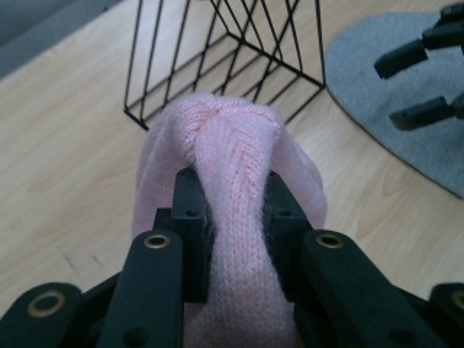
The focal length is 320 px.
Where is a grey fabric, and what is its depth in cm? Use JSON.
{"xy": [451, 148], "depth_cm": 32.3}
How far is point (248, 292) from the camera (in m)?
0.076
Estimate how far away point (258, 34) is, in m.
0.439
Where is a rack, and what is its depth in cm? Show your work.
Location: (212, 61)
Endpoints: (129, 65), (322, 65)
Apparent span = 322 - 129 = 193 px
True span ~ 25.4 cm
Distance = focal length * true span / apparent span = 320 * 25.4 / 193 = 42.1 cm
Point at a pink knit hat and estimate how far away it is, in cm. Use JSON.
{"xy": [221, 135], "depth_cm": 9.8}
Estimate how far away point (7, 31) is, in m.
1.434
